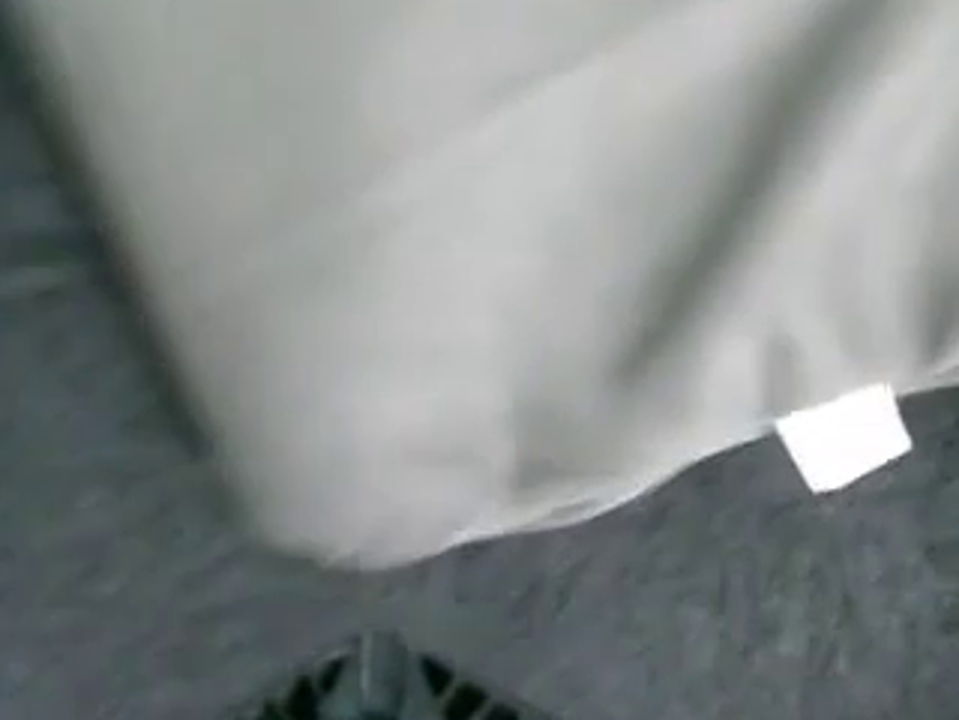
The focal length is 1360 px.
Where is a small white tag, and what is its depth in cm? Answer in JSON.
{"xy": [840, 436], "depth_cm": 22.2}
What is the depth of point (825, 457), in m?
0.22
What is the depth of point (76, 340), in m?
0.23
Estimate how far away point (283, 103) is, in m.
0.22
